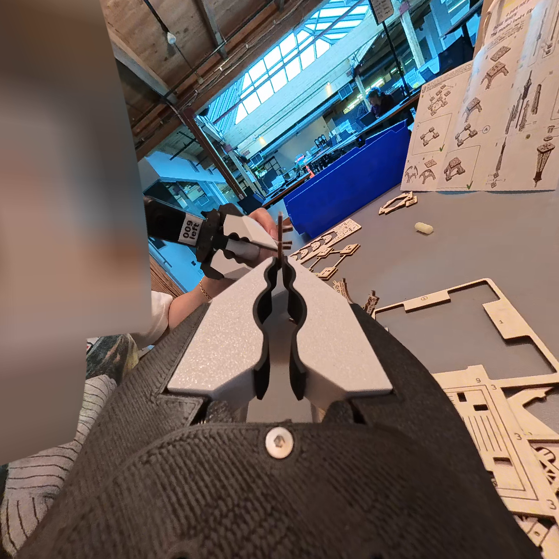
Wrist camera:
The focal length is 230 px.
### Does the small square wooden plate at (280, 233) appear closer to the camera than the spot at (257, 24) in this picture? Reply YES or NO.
YES.

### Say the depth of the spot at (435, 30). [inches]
I'd estimate 181.0 in.

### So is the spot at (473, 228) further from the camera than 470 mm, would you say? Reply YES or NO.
NO.

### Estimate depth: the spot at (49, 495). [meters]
Estimated at 0.215 m.

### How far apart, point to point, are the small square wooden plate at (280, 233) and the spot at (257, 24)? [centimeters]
About 603.5 cm, straight-line.

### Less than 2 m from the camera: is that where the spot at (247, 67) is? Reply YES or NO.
NO.

